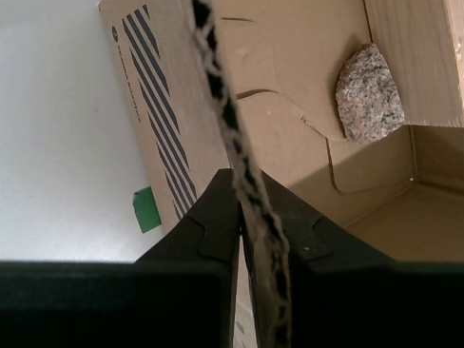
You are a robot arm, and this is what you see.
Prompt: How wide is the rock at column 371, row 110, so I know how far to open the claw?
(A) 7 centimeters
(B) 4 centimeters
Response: (B) 4 centimeters

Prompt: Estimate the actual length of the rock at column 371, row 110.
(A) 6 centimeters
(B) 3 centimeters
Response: (A) 6 centimeters

